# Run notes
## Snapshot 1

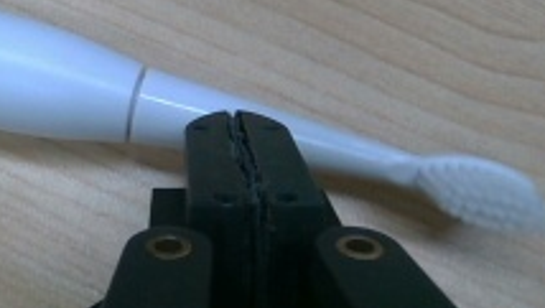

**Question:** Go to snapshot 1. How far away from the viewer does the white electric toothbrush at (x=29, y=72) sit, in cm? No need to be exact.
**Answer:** Roughly 10 cm

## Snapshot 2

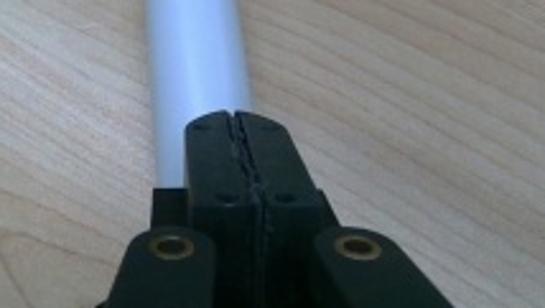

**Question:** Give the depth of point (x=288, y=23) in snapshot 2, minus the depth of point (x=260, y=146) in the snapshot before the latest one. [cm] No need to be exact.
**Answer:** 7 cm

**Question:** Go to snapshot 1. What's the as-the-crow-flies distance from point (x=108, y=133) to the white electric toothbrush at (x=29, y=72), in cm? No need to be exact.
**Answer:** Roughly 2 cm

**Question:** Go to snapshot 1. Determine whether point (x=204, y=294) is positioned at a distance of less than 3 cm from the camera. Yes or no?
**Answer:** No

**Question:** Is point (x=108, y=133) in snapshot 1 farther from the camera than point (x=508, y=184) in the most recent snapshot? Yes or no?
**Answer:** No

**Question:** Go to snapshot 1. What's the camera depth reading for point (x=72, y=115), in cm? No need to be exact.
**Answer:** Roughly 11 cm

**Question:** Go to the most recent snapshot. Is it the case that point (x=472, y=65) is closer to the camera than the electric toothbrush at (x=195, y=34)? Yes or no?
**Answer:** No

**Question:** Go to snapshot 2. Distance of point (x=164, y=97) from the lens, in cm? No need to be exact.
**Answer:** Roughly 12 cm

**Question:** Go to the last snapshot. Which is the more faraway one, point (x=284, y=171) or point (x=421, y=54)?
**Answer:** Point (x=421, y=54)

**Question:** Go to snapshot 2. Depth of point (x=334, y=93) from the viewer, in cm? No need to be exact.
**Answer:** Roughly 15 cm

